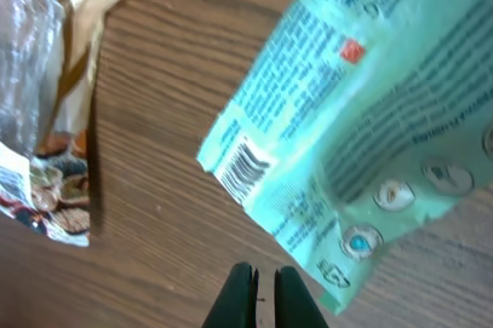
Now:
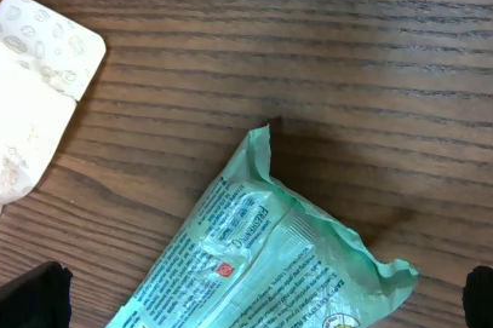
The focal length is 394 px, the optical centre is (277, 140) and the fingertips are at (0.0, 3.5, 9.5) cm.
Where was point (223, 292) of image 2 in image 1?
[347, 85]
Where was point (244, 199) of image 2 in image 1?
out of view
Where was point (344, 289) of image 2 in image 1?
out of view
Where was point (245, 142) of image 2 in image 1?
out of view
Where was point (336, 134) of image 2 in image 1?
out of view
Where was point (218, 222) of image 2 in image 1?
out of view
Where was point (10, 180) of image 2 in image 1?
out of view
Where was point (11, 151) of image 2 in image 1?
out of view
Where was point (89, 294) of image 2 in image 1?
[190, 120]
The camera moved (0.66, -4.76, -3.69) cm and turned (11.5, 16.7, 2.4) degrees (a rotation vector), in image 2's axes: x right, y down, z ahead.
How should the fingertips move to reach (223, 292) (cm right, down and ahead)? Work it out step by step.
Match in image 1: (347, 85)
Lens distortion: small
Without the rotation = (347, 85) rotated by (-11.5, -16.7, -2.4) degrees = (230, 165)
Shift in y = 165 - 292 = -127 px
Pixels from centre = 165 - 140 = 25 px
Depth = (focal length × move down - pixels from centre × move ahead) / shift = (394 × (-4.76) - 25 × (-3.69)) / (-127) = (-1875.44 - (-92.25)) / (-127) = -1783.19 / (-127) = 14.0 cm
Right of the camera = (x - centre x) × depth / focal length = (223 - 277) × 14.0 / 394 = -1.9 cm
Down from the camera = (y - centre y) × depth / focal length = (292 - 140) × 14.0 / 394 = 5.4 cm
Offset = (right, down, depth) - fingertips = (-1.9, 5.4, 14.0) - (0.0, 3.5, 9.5) = (-1.9, 1.9, 4.5) cm
Is that point where the fingertips would close? no
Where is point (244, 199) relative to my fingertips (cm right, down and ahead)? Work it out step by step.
Match in image 1: out of view, so can't triangulate
Estimated depth ≈ 13.3 cm
Right of the camera = (x - centre x) × depth / focal length = (244 - 277) × 13.3 / 394 = -1.1 cm
Down from the camera = (y - centre y) × depth / focal length = (199 - 140) × 13.3 / 394 = 2.0 cm
Offset = (right, down, depth) - fingertips = (-1.1, 2.0, 13.3) - (0.0, 3.5, 9.5) = (-1.1, -1.5, 3.8) cm
Is that point where the fingertips would close? no
